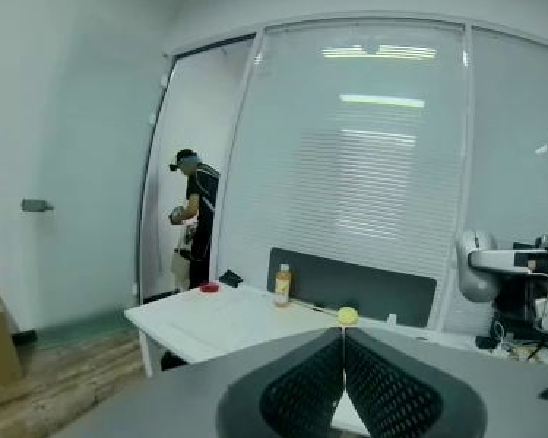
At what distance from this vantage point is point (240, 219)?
4.037ft

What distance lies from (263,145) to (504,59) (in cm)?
134.1

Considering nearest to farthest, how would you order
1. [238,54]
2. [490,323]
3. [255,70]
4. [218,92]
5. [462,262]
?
[462,262] < [490,323] < [255,70] < [238,54] < [218,92]

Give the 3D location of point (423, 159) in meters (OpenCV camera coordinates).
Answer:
(0.610, -0.261, 0.765)

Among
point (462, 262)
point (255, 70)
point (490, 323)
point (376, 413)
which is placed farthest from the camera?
point (255, 70)

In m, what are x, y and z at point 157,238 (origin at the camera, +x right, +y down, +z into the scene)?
(-1.163, 0.187, 2.217)

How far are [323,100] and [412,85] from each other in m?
0.442

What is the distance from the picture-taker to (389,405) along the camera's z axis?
6.1cm

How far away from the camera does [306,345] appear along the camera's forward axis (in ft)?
0.288

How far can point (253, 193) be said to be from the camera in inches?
46.94

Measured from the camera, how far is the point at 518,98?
1.711ft

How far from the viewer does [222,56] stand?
1.795m

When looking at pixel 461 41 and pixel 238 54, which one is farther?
pixel 238 54

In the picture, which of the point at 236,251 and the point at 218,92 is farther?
the point at 218,92

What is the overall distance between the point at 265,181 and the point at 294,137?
26.7 centimetres

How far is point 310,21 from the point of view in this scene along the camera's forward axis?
1070 mm

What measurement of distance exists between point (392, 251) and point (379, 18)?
1.265 m

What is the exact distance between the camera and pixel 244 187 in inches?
48.19

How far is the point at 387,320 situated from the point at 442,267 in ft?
1.077

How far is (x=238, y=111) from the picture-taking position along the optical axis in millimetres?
1276

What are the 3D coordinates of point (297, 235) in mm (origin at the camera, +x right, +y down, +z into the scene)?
(108, 80, 1053)

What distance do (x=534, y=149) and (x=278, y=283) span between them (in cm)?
131.2

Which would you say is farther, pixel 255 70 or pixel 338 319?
pixel 255 70
